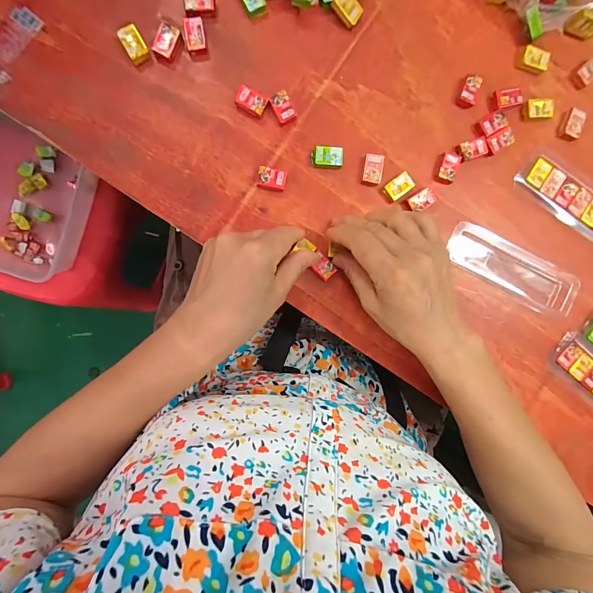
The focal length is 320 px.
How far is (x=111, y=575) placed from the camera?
0.426 feet

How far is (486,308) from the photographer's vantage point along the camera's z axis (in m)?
0.317

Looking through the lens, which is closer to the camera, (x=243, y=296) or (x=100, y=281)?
(x=243, y=296)

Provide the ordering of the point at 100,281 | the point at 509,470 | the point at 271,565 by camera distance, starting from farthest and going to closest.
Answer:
the point at 100,281 → the point at 509,470 → the point at 271,565

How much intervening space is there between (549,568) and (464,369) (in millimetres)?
167

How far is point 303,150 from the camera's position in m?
0.296

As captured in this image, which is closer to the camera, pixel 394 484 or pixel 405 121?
pixel 394 484

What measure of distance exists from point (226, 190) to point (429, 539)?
11.76 inches

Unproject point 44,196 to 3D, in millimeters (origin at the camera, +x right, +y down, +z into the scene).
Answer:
(-445, -177, 566)

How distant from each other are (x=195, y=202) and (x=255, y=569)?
264 millimetres

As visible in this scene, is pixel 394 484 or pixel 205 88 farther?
pixel 205 88

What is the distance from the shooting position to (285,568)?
6.20 inches

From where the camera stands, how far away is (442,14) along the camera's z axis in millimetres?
295

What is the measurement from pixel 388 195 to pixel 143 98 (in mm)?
235

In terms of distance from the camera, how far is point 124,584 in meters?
0.128

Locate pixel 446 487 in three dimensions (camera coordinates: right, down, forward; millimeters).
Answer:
(105, 134, 225)

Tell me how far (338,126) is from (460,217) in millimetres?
146

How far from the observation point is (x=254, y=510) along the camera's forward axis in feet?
0.583

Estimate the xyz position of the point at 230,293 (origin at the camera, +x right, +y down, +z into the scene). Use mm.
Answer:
(-45, -2, 219)

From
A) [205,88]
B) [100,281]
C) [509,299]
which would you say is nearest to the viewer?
[205,88]

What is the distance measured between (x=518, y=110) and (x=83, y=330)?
107.8cm

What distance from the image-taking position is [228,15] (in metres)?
0.282

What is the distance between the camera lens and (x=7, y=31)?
26.8 cm
